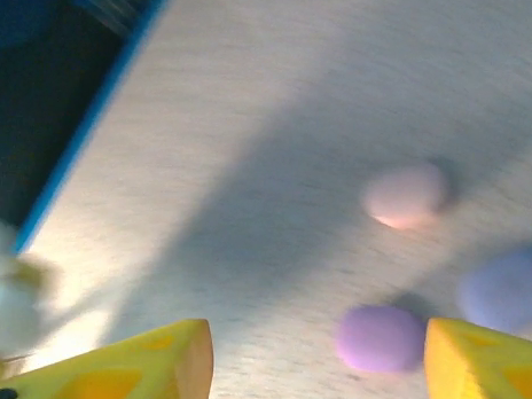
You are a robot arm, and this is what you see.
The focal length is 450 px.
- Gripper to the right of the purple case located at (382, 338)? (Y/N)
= N
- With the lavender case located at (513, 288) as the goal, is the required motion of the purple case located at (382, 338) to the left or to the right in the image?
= right
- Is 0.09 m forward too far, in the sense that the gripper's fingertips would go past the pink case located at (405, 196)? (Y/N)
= N
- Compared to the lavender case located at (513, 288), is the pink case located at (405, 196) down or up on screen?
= up
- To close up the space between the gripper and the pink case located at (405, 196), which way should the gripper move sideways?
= right
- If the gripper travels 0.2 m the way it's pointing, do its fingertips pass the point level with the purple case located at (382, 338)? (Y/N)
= Y
